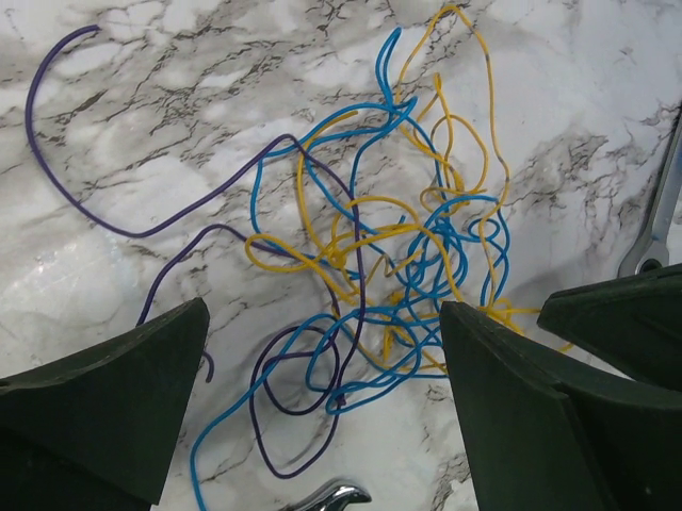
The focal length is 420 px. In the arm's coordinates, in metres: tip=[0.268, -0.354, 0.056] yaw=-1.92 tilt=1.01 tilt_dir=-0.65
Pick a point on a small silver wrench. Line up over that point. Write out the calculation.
Small silver wrench: pixel (650, 254)
Going straight down, the gripper lands at: (292, 308)
Error right in the image ≈ 0.239 m
Error up in the image ≈ 0.030 m
Image right, in the arm's axes = (cos(yaw), sin(yaw)) = (cos(-1.92), sin(-1.92)) = (-0.342, -0.940)
Image up, in the arm's axes = (-sin(yaw), cos(yaw)) = (0.940, -0.342)
Move = error right · image right + error up · image up = 0.239 · (-0.342, -0.940) + 0.030 · (0.940, -0.342) = (-0.054, -0.235) m
Target = tip + move = (0.268, -0.354) + (-0.054, -0.235) = (0.214, -0.589) m
Length of the move = √((-0.054)² + (-0.235)²) = 0.241 m
Lined up before the move (within 0.02 m)? 0.241 ≥ 0.02, so no
